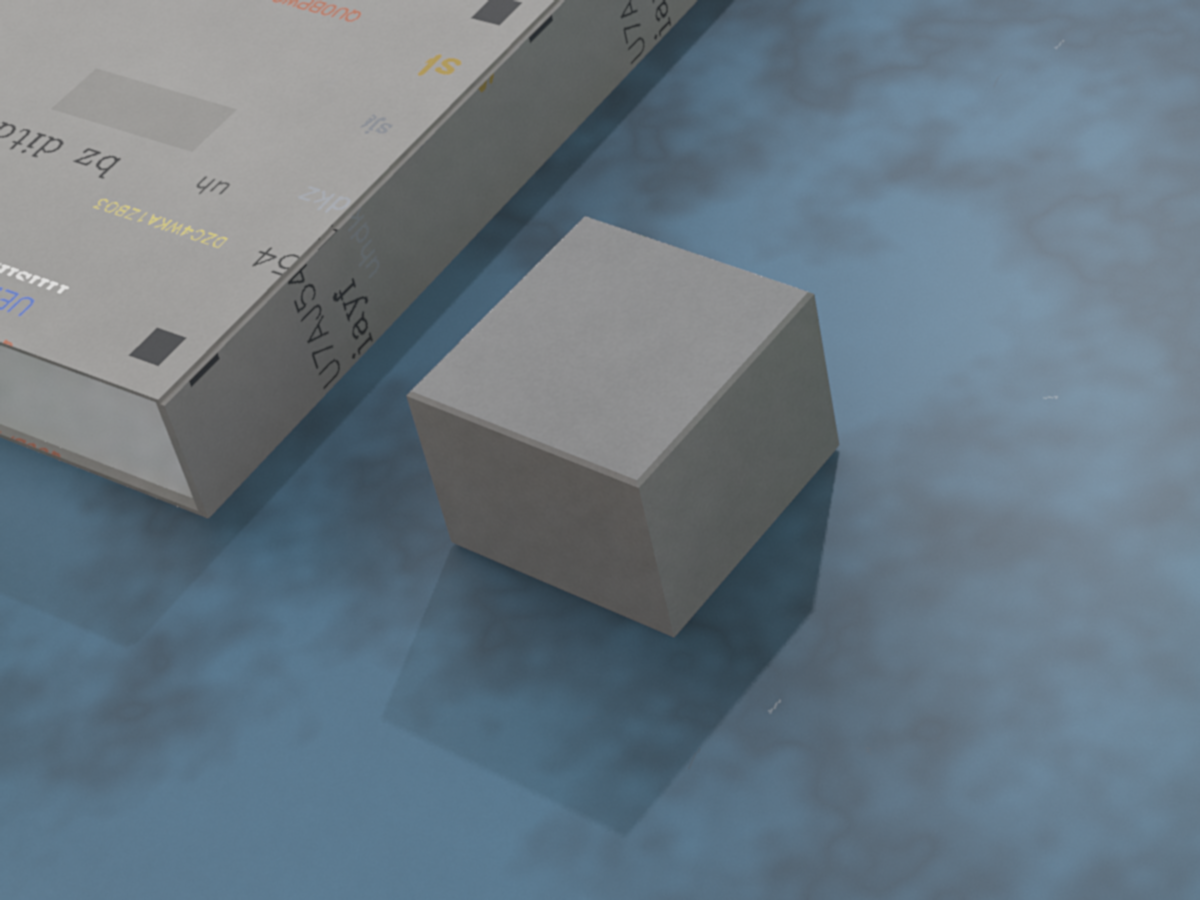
distance camera the surface at (826, 495)
(in cm) Leave out the unit.
45.7
In the actual world, the surface at (147, 362) is how far from the block at (628, 421) in cm? Leave out the unit.
9.0
what depth is the block at (628, 421) at
(in cm) Leave out the unit.
42.7
What's the distance from my viewpoint to the surface at (748, 577) in cm? Leave out the unit.
44.7
For the log: distance between the surface at (748, 577) and the surface at (826, 495) in cm? Leave out the unit.
2.1
depth from camera for the surface at (1001, 261)
(in cm) Leave out the unit.
49.1
From where this photo was taken, how far away is the surface at (800, 466) in cm? Leave out the unit.
45.6
